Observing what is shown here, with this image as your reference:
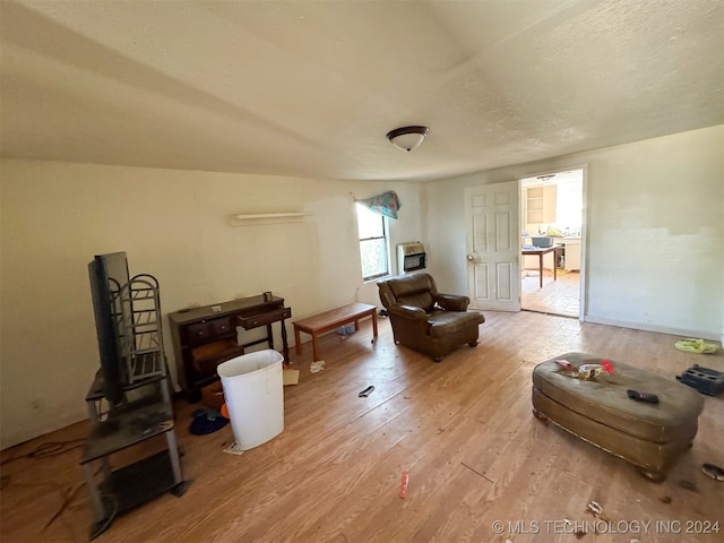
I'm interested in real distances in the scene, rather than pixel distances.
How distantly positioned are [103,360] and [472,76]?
2647 millimetres

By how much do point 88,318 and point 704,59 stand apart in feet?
15.4

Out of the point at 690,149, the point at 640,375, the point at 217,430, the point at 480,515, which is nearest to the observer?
the point at 480,515

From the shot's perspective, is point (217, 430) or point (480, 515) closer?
point (480, 515)

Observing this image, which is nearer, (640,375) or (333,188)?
(640,375)

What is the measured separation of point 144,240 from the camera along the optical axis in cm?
290

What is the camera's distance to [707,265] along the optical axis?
3250 mm

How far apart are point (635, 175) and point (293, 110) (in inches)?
162

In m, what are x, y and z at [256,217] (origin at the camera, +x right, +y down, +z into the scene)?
(-1.27, -0.65, 3.57)

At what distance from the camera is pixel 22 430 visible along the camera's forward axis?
2.42 meters

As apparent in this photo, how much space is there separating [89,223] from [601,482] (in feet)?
13.8

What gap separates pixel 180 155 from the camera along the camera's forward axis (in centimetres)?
259

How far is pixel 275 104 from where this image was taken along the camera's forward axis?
1749 millimetres

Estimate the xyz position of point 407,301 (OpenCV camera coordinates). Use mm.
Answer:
(607, 397, 3924)

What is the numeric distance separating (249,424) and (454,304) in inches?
107

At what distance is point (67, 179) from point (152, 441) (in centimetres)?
230

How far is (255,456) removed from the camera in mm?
2090

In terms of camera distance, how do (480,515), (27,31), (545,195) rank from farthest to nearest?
(545,195) → (480,515) → (27,31)

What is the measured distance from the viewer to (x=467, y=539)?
1.44 meters

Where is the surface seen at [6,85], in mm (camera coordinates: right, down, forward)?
(-1619, -847, 1348)

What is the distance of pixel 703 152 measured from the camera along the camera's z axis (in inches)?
123

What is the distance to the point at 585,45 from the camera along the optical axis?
141cm
